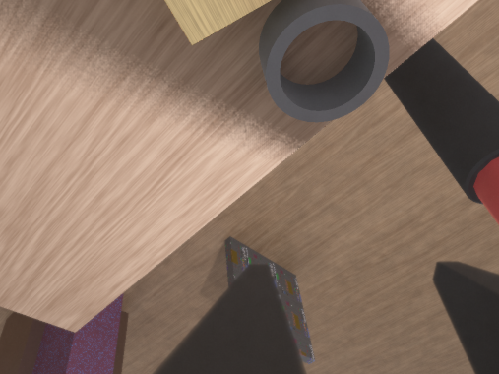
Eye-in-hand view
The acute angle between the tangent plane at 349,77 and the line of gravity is 0 deg.
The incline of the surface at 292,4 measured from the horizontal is 90 deg.
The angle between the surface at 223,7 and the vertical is 90 deg.
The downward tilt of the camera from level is 49 deg.
